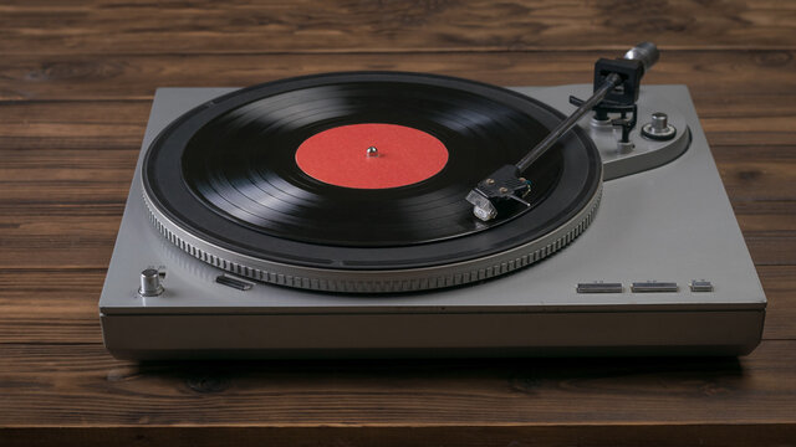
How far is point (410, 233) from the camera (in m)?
1.361
